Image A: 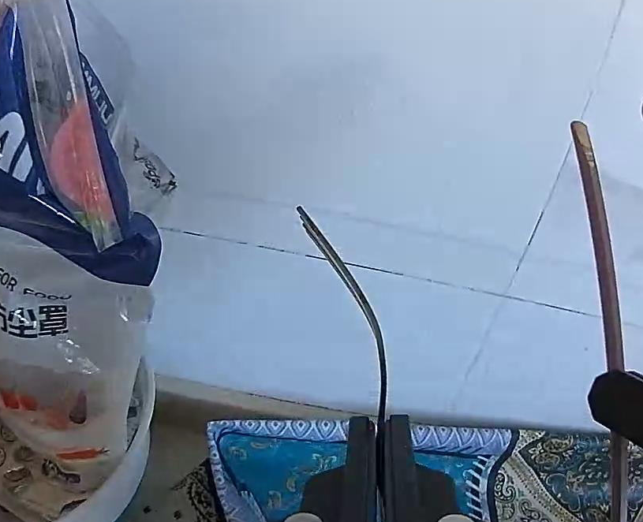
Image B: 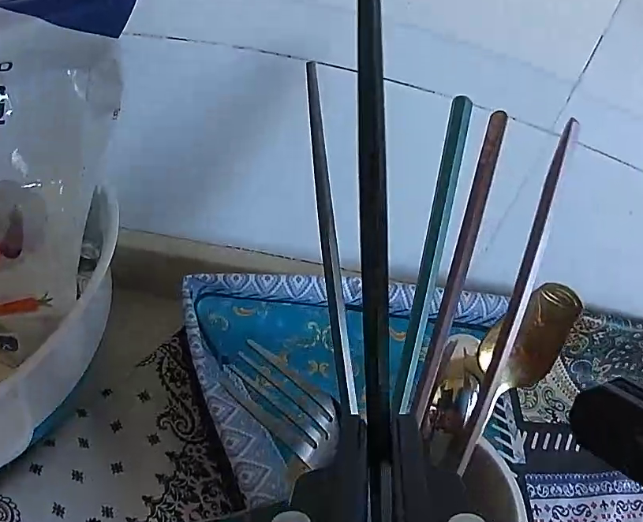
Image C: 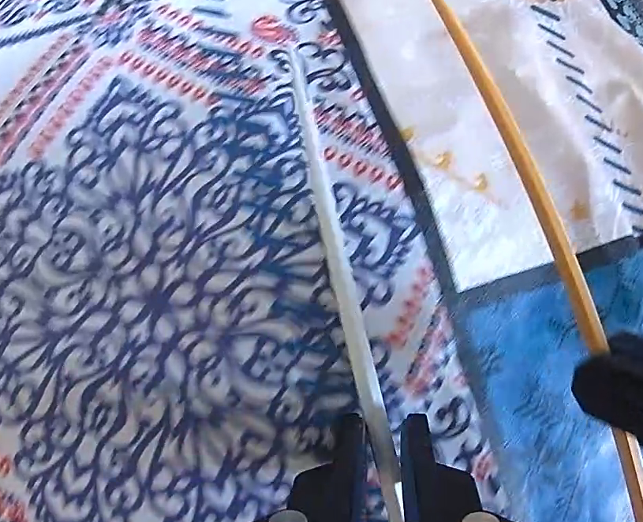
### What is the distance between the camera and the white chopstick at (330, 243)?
132 mm

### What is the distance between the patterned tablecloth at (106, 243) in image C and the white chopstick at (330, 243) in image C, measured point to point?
63 mm

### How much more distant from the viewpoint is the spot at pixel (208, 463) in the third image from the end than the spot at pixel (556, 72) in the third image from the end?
117 mm

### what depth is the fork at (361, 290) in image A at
298 mm

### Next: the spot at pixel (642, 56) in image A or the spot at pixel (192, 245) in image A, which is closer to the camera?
The spot at pixel (642, 56) in image A

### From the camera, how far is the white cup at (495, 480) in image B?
169 mm

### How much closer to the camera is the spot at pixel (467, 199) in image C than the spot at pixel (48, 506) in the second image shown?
23 mm

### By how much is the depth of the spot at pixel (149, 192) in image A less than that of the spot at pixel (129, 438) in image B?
37 mm

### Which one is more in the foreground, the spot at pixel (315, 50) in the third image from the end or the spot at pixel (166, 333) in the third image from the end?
The spot at pixel (315, 50) in the third image from the end

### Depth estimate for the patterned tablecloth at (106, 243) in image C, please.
126 mm

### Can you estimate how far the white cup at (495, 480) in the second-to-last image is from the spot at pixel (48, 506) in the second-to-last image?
195 mm

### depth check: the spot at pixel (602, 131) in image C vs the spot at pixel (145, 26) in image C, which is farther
The spot at pixel (602, 131) in image C

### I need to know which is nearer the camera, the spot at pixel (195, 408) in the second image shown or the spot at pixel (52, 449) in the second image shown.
The spot at pixel (52, 449) in the second image shown

